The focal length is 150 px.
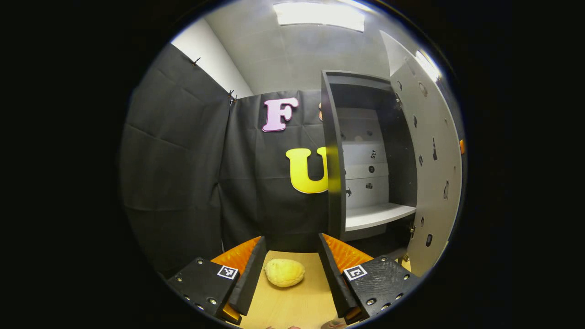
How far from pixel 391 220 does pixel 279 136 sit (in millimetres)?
862

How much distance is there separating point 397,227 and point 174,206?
1.212 m

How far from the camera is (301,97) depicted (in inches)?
41.07

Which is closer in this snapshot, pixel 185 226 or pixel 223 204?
pixel 185 226

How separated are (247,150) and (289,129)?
340mm

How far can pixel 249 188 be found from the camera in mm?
924

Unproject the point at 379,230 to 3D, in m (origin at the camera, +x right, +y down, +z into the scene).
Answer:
(0.508, 0.411, 0.640)

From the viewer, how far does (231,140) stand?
1030 mm

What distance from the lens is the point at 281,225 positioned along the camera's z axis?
2.789 ft

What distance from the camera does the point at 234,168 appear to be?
972 millimetres

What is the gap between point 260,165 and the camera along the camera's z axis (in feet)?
3.121

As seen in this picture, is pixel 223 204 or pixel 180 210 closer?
pixel 180 210

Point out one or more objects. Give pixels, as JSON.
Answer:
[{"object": "cabinet", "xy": [334, 160]}, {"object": "bottle", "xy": [333, 324]}, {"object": "wooden table", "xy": [292, 306]}, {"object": "bare white shelf", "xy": [379, 214]}]

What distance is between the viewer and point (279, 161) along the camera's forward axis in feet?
3.085

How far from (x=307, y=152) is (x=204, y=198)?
75.4 centimetres

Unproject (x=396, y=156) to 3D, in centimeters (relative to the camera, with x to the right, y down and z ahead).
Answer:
(54.1, -6.3, 59.4)

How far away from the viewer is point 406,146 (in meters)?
0.507

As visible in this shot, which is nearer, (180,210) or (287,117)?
(180,210)
